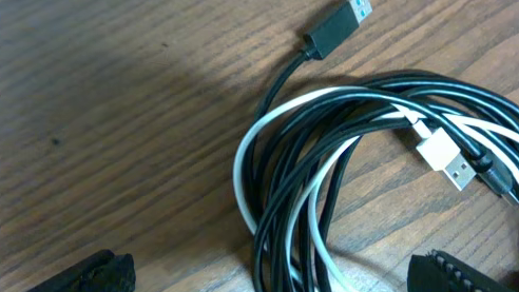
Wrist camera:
tool tip to the black USB plug near 335,28, distance please
[A] 12 centimetres [B] 24 centimetres
-> A
